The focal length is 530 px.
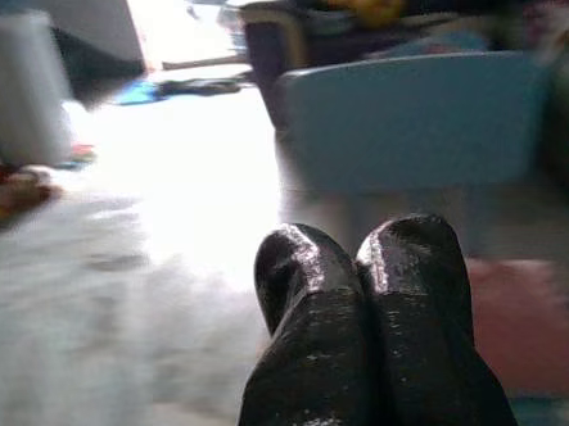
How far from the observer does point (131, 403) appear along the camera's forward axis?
0.963 metres

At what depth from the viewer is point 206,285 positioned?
1.242 m

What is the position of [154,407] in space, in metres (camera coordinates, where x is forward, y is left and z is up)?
(0.950, 0.234, -0.352)

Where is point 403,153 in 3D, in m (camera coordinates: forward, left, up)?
(0.680, -0.156, 0.078)

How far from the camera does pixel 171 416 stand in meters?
0.928

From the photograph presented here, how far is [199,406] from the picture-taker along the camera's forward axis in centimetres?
93.8

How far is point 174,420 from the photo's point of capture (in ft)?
3.016

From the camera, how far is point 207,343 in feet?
3.522

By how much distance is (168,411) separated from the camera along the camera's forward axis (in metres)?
0.937

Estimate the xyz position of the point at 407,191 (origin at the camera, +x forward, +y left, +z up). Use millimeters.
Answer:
(703, -167, 29)

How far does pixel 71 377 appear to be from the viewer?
103.8cm

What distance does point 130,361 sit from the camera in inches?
41.69
